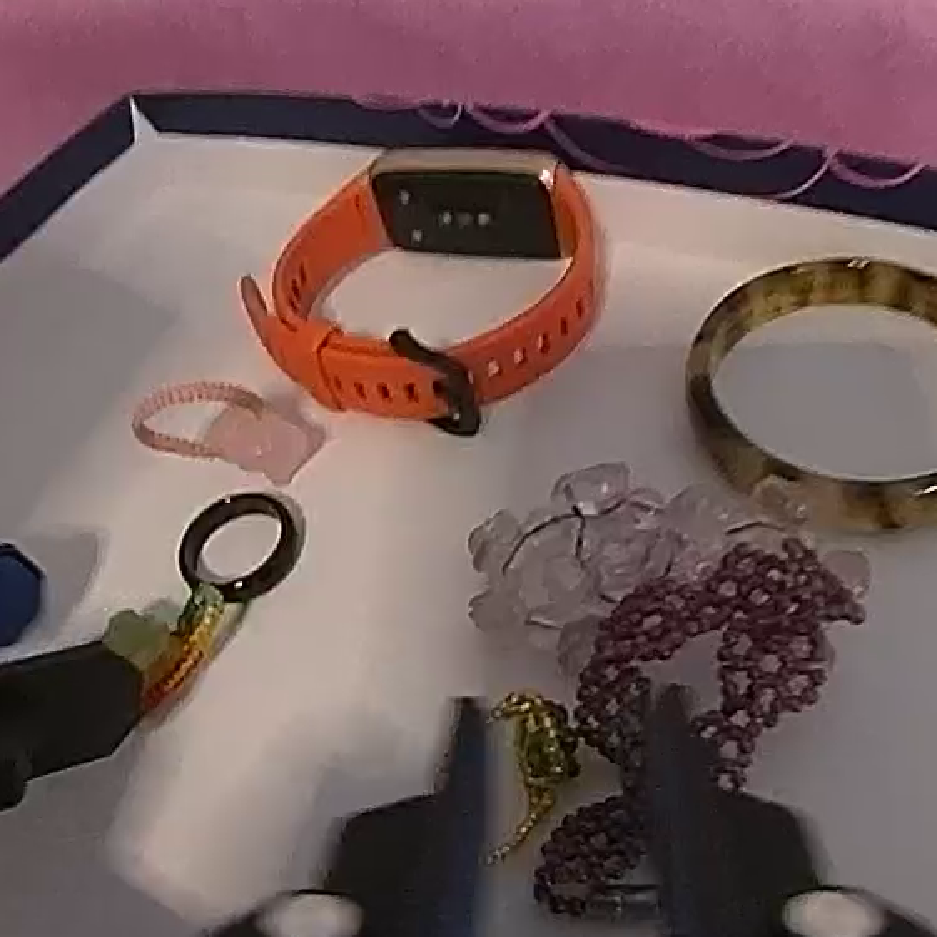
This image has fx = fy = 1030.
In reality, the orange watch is seven centimetres wide.
